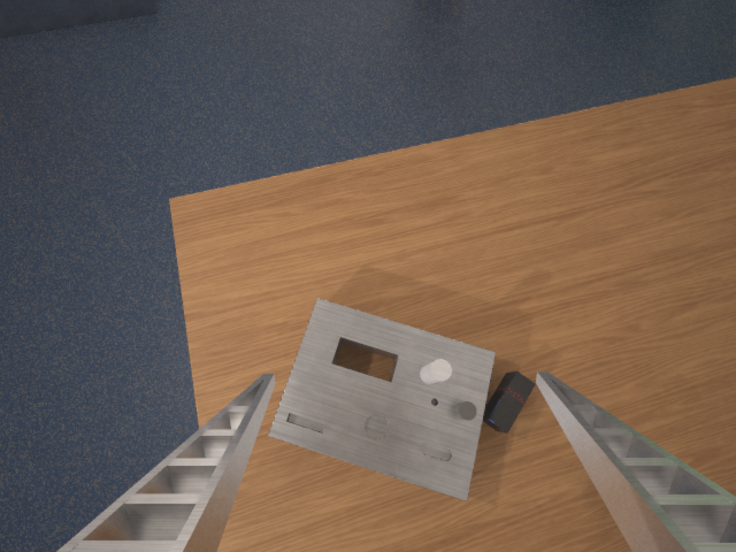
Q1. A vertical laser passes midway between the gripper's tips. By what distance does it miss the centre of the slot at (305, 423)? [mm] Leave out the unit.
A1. 63

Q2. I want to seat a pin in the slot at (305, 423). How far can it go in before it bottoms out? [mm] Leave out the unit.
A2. 8

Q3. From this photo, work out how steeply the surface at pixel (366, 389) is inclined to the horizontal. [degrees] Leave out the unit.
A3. 0

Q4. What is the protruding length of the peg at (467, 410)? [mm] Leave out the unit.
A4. 13

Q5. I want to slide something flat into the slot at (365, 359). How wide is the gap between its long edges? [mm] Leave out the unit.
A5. 24

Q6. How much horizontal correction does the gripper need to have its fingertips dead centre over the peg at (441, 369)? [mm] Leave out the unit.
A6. 48

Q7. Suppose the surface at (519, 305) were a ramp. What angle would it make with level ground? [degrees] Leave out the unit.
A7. 0

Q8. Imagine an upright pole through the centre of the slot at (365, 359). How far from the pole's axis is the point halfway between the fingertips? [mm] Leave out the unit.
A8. 28

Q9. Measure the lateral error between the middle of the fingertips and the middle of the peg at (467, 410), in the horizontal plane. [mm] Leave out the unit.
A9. 75

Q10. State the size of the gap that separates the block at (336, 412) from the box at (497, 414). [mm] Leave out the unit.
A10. 8

